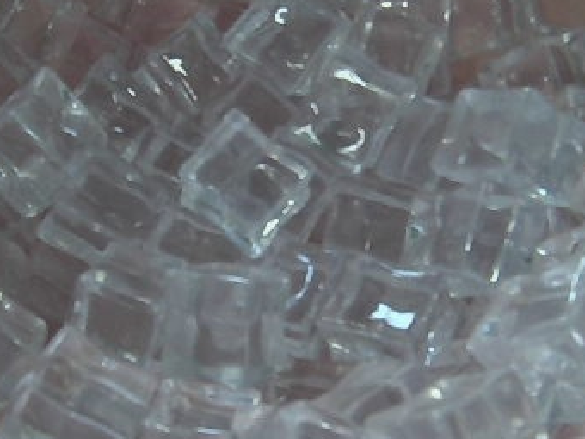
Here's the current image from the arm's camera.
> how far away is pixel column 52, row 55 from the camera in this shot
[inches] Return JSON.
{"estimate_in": 8.1}
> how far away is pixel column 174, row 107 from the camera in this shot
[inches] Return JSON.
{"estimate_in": 8.3}
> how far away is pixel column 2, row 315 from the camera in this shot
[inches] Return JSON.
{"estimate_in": 6.5}
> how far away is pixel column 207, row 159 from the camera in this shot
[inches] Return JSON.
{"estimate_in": 7.4}
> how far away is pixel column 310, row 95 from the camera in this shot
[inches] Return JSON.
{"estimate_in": 7.9}
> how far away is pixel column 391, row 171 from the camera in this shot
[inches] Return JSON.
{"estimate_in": 7.7}
